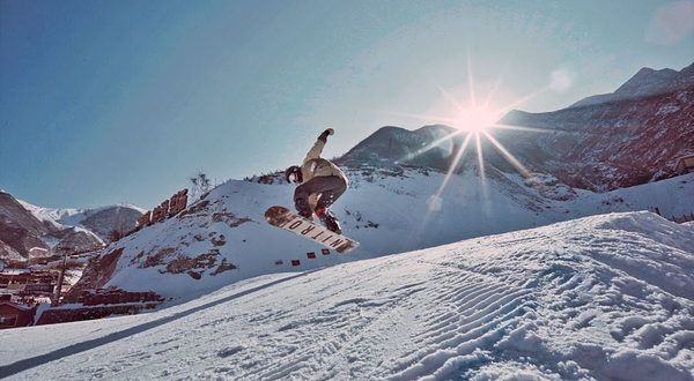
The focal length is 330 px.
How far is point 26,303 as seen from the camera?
1803 cm

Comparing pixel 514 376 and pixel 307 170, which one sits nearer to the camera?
pixel 514 376

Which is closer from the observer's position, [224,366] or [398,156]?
[224,366]

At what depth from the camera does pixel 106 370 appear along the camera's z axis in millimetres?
3717

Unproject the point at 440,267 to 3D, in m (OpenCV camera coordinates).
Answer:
(1.43, 1.18, 5.12)

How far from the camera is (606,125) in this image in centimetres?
5991

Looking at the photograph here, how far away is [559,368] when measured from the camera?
167cm

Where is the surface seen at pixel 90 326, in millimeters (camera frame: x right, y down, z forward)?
(-7099, 3766, 9250)

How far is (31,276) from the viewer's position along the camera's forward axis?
101ft

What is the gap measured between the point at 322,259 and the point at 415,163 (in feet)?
96.2

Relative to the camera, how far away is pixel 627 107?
59906 mm

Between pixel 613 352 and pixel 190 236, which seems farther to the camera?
pixel 190 236

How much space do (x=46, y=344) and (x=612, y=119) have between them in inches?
3057

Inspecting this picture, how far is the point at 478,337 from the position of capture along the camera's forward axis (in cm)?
213

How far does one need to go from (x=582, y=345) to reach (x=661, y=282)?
159 cm

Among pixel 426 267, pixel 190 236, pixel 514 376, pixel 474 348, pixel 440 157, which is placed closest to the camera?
pixel 514 376

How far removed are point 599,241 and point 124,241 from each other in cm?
2602

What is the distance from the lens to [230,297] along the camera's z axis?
9922mm

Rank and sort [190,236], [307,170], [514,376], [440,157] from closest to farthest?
[514,376] < [307,170] < [190,236] < [440,157]

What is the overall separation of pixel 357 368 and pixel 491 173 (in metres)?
42.5

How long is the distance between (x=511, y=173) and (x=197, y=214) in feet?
136

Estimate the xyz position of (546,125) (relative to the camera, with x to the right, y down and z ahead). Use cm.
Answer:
(4385, -1436, 7338)

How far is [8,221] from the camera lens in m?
69.9
